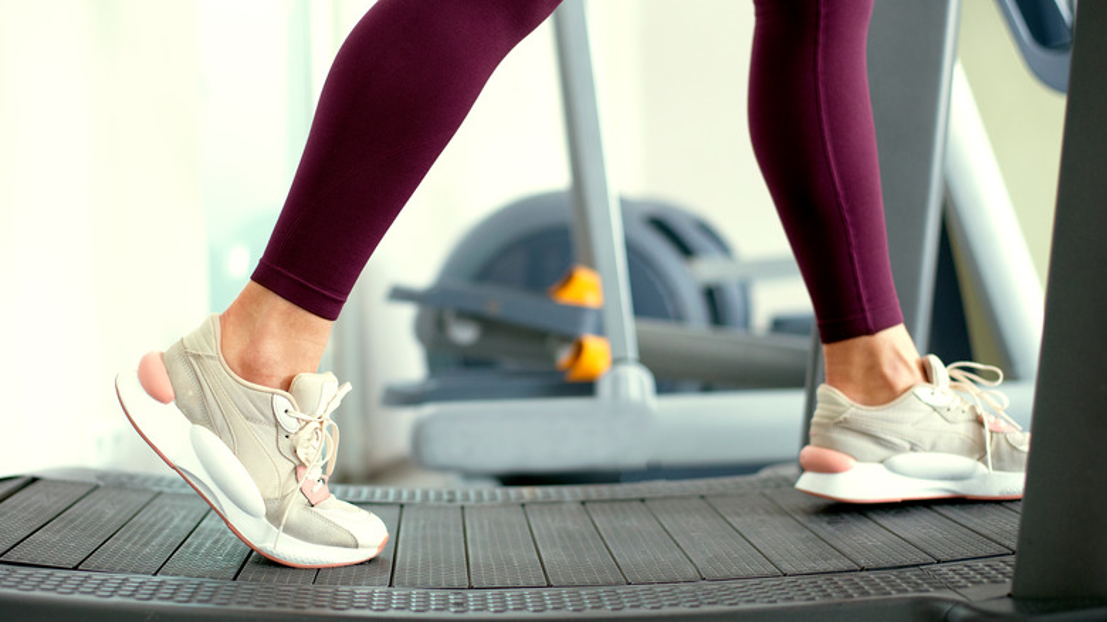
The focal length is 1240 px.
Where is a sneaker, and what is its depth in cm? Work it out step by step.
Location: (251, 452)
Opposite edges: (146, 355), (371, 557)
Apparent span = sqrt((371 - 146)^2 + (557 - 355)^2) = 302 px
True span: about 24.1 cm
Depth = focal length * true span / apparent span = 1240 * 24.1 / 302 = 99.0 cm
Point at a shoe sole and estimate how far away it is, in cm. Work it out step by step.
Location: (223, 480)
Opposite edges: (115, 386), (339, 565)
Apparent span = sqrt((339 - 115)^2 + (565 - 386)^2) = 287 px
True span: about 22.9 cm
Depth = focal length * true span / apparent span = 1240 * 22.9 / 287 = 98.9 cm
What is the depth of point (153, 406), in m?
0.99
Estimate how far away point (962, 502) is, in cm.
125.9
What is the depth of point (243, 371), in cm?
98.8
